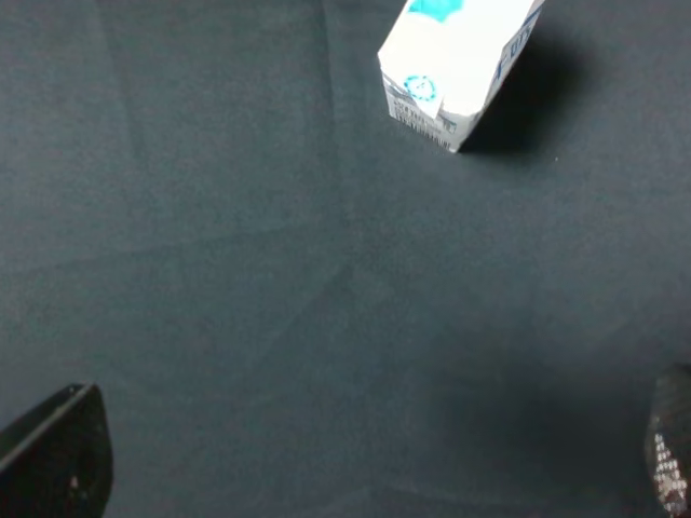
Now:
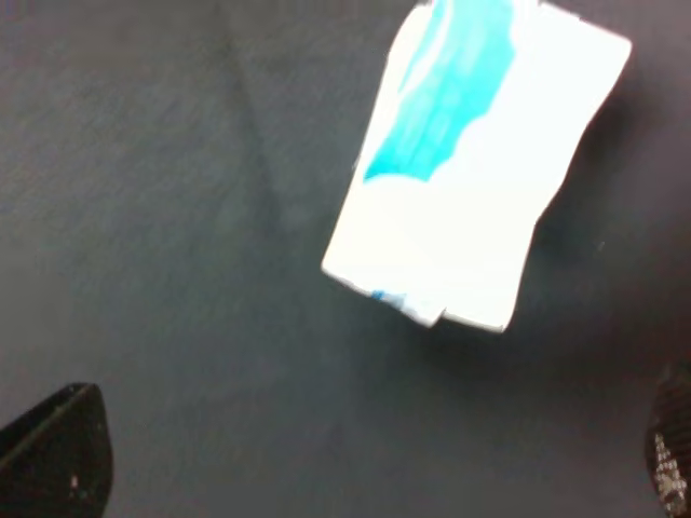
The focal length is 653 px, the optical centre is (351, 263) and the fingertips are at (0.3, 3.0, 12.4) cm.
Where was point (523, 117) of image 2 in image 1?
out of view
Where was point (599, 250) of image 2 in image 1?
[554, 161]
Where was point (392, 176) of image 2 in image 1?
[423, 15]
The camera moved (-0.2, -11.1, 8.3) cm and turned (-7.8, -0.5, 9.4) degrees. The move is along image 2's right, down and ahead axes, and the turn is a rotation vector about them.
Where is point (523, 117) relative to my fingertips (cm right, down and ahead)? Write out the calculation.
In image 1: out of view, so can't triangulate
Depth ≈ 14.4 cm
Right of the camera = (x - centre x) * depth / focal length = (523 - 351) * 14.4 / 653 = 3.8 cm
Down from the camera = (y - centre y) * depth / focal length = (117 - 263) * 14.4 / 653 = -3.2 cm
Offset = (right, down, depth) - fingertips = (3.8, -3.2, 14.4) - (0.3, 3.0, 12.4) = (3.5, -6.2, 2.0) cm
If I closed now, would that point be between the fingertips? no
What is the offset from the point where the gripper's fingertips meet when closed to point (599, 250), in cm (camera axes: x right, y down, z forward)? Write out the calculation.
In image 1: (554, 161)
Lens distortion: small
Without the rotation = (554, 161) rotated by (7.8, 0.5, -9.4) degrees = (540, 33)
Parallax in y = 33 - 250 = -217 px
Pixels from centre = 33 - 263 = -230 px
Depth = (focal length * move down - pixels from centre * move ahead) / parallax = (653 * (-11.1) - (-230) * 8.3) / (-217) = (-7248.3 - (-1909)) / (-217) = -5339.3 / (-217) = 24.6 cm
Right of the camera = (x - centre x) * depth / focal length = (599 - 351) * 24.6 / 653 = 9.3 cm
Down from the camera = (y - centre y) * depth / focal length = (250 - 263) * 24.6 / 653 = -0.5 cm
Offset = (right, down, depth) - fingertips = (9.3, -0.5, 24.6) - (0.3, 3.0, 12.4) = (9.0, -3.5, 12.2) cm
If I closed now, would that point be between the fingertips? no
